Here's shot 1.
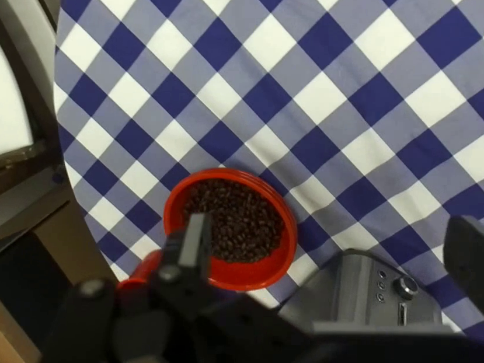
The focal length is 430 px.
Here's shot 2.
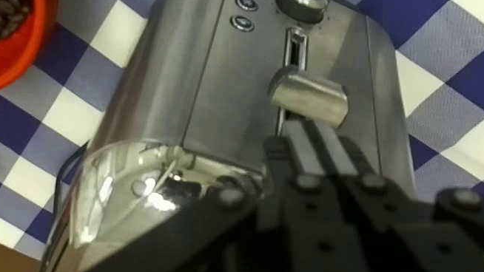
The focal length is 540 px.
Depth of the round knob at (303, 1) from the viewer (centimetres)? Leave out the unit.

28.1

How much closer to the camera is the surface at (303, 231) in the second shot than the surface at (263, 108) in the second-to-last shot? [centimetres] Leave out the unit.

39.6

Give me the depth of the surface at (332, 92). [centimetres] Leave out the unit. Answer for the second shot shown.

23.1

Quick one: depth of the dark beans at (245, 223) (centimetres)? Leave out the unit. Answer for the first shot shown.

53.6

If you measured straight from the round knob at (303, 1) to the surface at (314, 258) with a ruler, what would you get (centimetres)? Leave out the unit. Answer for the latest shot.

20.6

